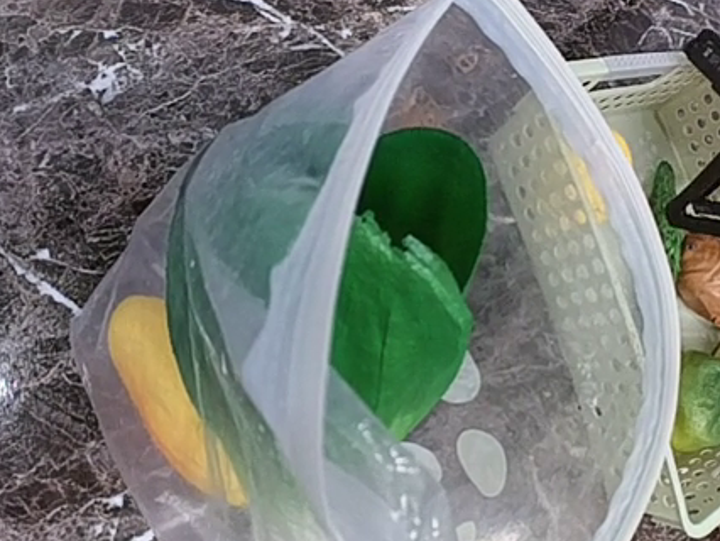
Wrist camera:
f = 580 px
Input: Is the gap between the camera and pixel (621,98) smaller than 21 centimeters?
Output: no
Input: Which of pixel (31,411) and pixel (303,73) is at the greater distance from the camera?
Output: pixel (303,73)
Input: If I'm looking through this camera, how far away is pixel (92,229) (centimetres)?
Output: 30.0 centimeters
Input: What is the true 3D distance from pixel (146,112) to pixel (60,156) (centimetres)?
Output: 5.8 centimeters
